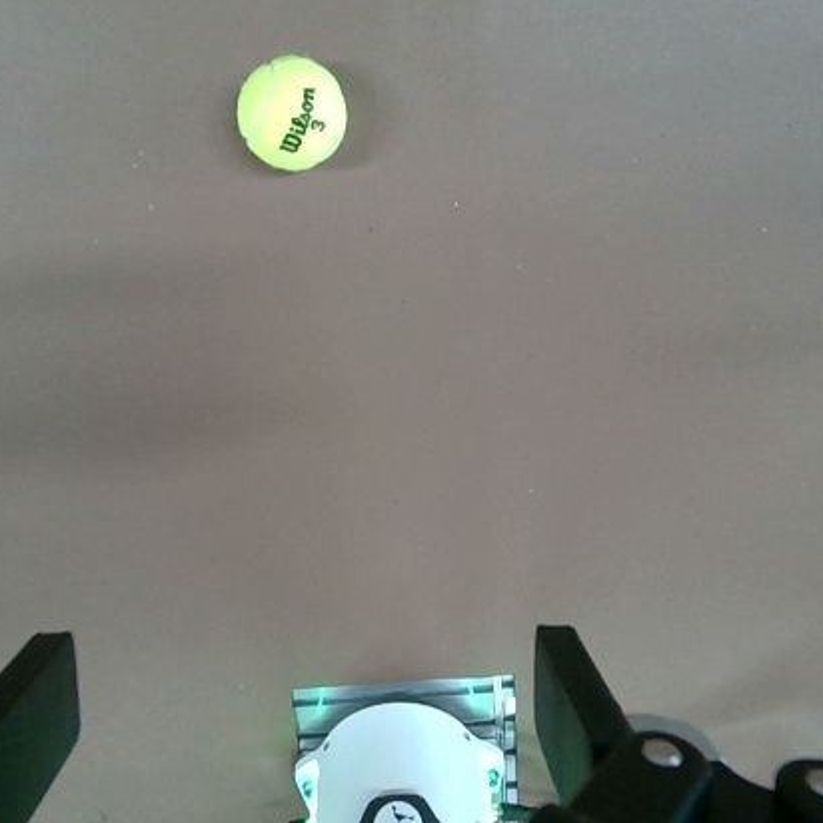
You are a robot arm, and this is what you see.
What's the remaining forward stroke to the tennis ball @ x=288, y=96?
Approx. 31 cm.
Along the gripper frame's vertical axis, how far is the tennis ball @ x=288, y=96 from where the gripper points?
Up 19 cm.
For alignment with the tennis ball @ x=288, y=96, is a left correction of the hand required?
yes
